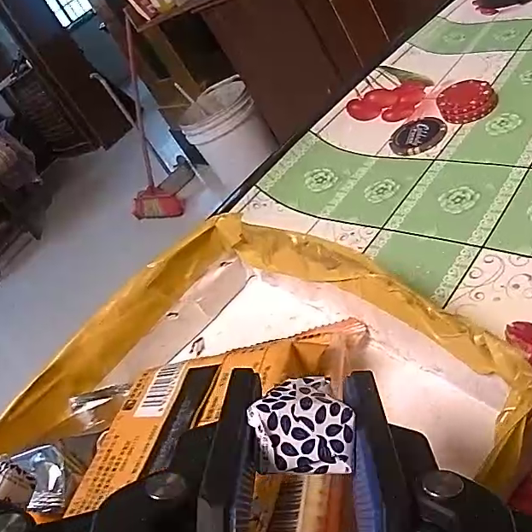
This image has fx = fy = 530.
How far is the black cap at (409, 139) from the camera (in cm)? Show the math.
Actual span: about 3.8 cm
Edge pixels: (390, 148), (445, 124)
Span in the image = sqrt((445 - 390)^2 + (148 - 124)^2) = 60 px
Depth = focal length * actual span / span in the image = 530 * 3.8 / 60 = 33.6 cm
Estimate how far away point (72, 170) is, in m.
3.64
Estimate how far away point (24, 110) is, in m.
3.81
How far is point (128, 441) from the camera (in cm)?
16.7
